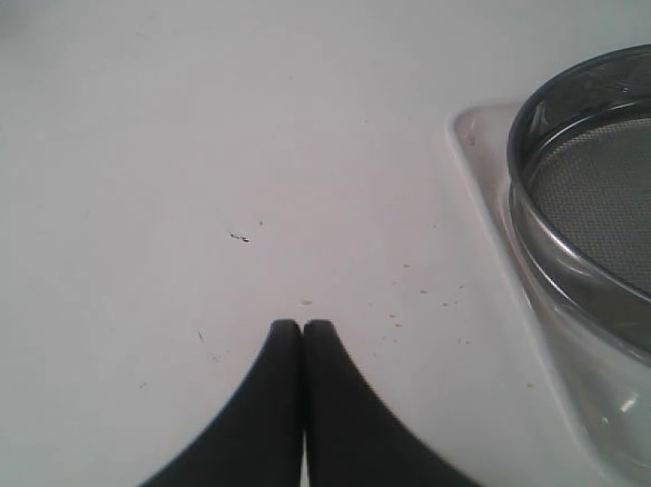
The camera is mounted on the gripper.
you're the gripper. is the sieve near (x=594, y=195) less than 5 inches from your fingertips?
No.

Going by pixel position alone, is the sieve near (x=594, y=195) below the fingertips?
No.

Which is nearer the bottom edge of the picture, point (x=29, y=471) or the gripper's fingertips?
Point (x=29, y=471).

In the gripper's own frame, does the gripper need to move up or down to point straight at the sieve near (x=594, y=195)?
Down.

